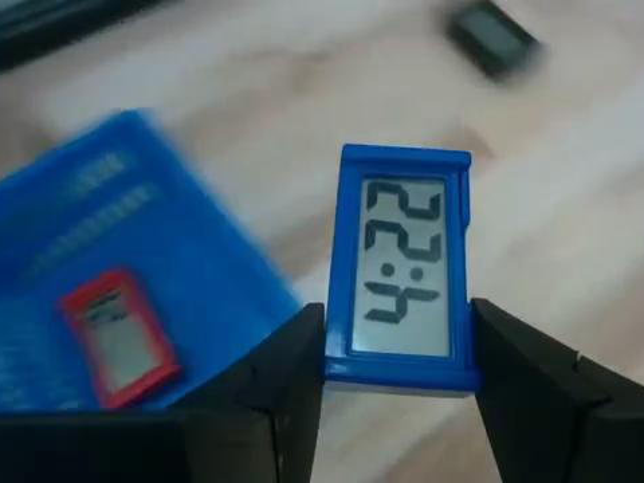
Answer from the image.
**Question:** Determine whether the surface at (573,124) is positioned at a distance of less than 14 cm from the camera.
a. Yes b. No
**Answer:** b. No

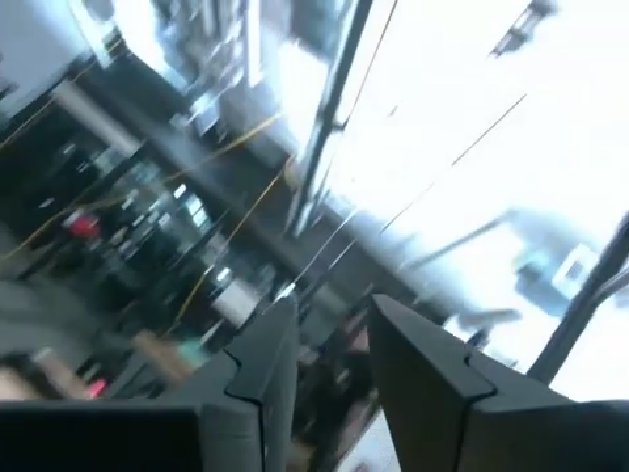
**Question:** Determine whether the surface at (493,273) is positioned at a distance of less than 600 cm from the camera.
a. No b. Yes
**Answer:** b. Yes

